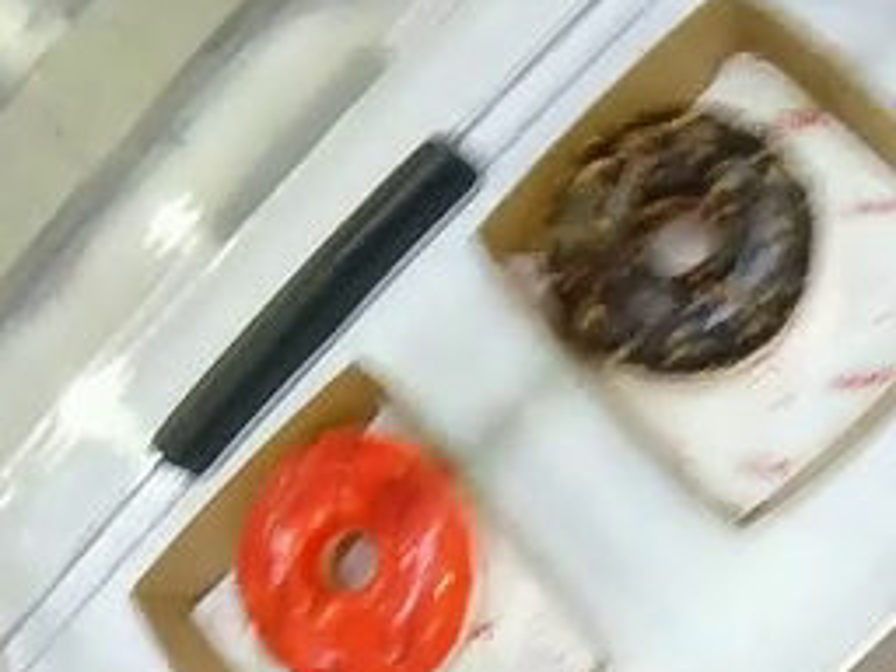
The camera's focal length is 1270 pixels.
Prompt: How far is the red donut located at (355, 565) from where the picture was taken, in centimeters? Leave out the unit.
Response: 43.5

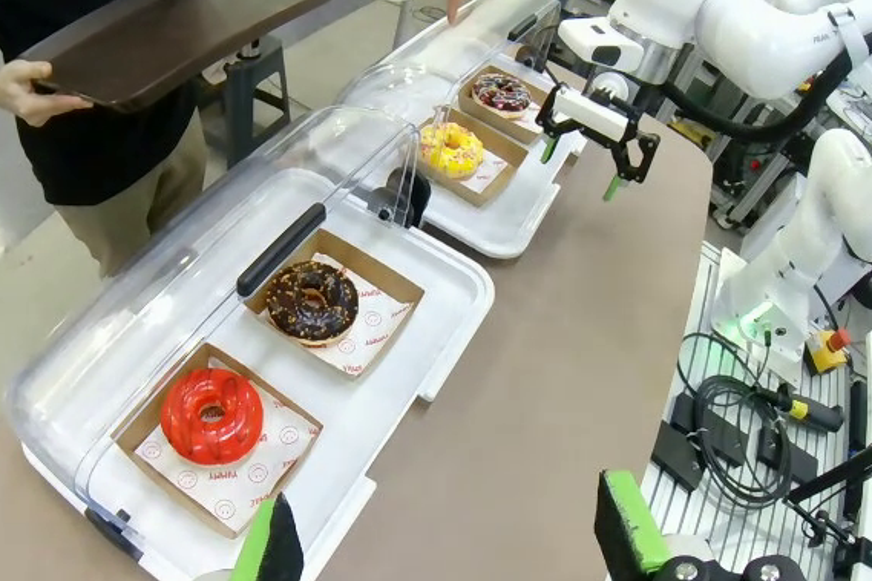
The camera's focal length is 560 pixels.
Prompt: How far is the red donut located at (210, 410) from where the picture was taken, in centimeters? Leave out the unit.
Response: 47.7

